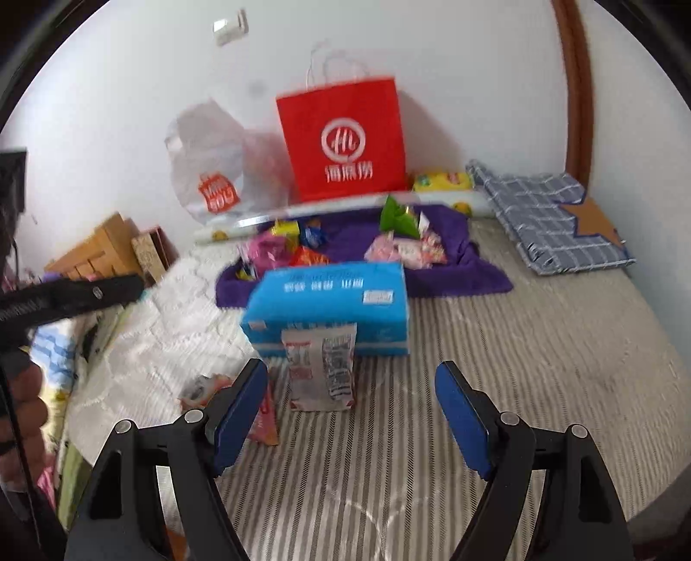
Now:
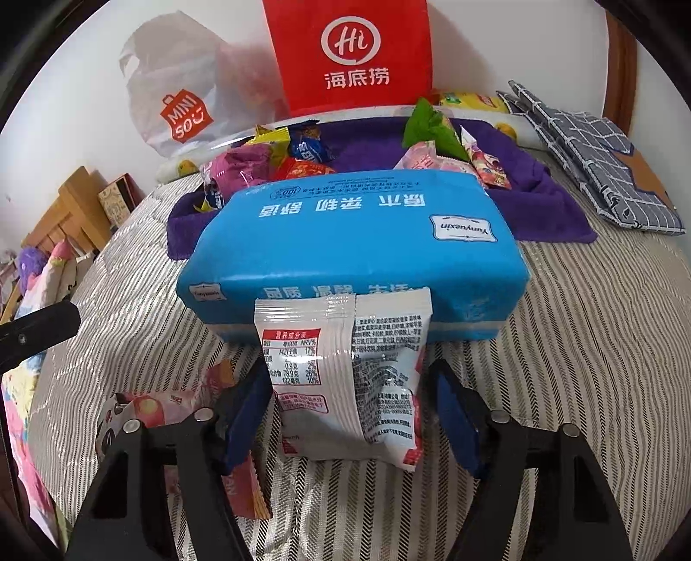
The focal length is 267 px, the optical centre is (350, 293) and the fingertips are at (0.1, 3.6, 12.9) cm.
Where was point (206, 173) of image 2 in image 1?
[245, 253]
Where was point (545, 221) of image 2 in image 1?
[465, 282]
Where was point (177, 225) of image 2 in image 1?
[226, 287]
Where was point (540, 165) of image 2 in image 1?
[467, 241]
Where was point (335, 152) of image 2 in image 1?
[331, 236]
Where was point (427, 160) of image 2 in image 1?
[382, 250]
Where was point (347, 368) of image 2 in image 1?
[320, 357]
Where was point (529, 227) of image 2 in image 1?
[453, 287]
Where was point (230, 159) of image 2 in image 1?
[261, 245]
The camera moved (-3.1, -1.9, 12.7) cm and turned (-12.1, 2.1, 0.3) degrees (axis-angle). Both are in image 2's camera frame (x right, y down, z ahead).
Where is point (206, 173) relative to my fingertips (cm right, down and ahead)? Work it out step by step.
Same point in image 1: (245, 253)
Lens distortion: too large to triangulate
Depth ≈ 19.6 cm
Right of the camera ≈ -12.9 cm
Down from the camera ≈ -10.8 cm
Offset = (right, down, depth) − fingertips = (-12.9, -10.8, 19.6) − (0.1, 3.6, 12.9) = (-13.0, -14.4, 6.7) cm
Would the fingertips close on that exact spot? no
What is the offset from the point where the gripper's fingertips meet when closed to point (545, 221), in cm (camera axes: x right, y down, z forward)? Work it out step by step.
Same point in image 1: (465, 282)
Lens distortion: too large to triangulate
Depth ≈ 15.6 cm
Right of the camera ≈ 14.7 cm
Down from the camera ≈ -5.5 cm
Offset = (right, down, depth) − fingertips = (14.7, -5.5, 15.6) − (0.1, 3.6, 12.9) = (14.6, -9.1, 2.7) cm
Would the fingertips close on that exact spot? no
